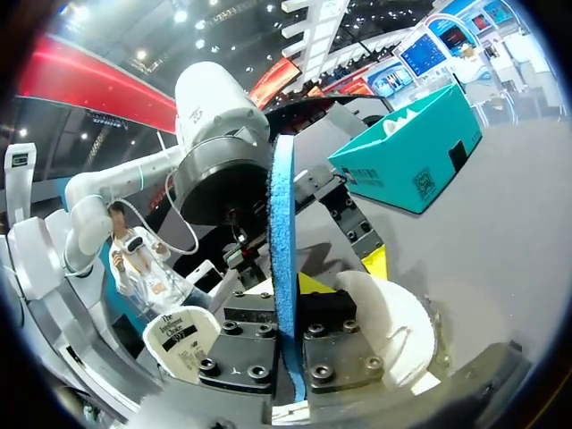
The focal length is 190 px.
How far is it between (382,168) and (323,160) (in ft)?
7.53

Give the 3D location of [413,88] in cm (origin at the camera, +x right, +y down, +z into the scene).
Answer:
(422.5, -405.1, 454.7)

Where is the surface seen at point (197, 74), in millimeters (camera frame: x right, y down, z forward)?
(-134, -190, 202)

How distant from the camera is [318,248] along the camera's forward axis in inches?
17.23

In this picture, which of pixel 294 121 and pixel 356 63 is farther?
pixel 356 63

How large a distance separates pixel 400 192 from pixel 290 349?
12.03 inches

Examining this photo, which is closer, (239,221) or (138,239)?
(239,221)

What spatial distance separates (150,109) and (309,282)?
6.07 m

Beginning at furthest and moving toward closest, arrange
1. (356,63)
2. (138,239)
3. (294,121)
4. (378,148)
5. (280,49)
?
1. (356,63)
2. (280,49)
3. (294,121)
4. (138,239)
5. (378,148)

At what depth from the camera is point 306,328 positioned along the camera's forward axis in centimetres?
6.8

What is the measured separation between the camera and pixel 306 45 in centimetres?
485.6

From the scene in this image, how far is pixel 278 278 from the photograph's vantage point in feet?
0.21

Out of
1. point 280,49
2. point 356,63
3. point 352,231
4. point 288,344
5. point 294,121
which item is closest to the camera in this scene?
point 288,344

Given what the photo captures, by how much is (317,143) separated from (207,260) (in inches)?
82.40

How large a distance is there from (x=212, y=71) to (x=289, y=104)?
234.4 centimetres

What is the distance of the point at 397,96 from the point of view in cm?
505.9

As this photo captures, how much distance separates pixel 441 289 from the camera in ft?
0.45

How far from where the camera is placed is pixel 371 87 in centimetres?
543.3

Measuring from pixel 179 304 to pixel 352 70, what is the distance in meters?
8.16

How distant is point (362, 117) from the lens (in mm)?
2407

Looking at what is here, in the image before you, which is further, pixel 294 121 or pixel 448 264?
pixel 294 121

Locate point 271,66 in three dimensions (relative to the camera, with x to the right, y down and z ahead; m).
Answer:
(-0.647, -4.742, 5.170)

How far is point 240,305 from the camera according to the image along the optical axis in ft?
0.25
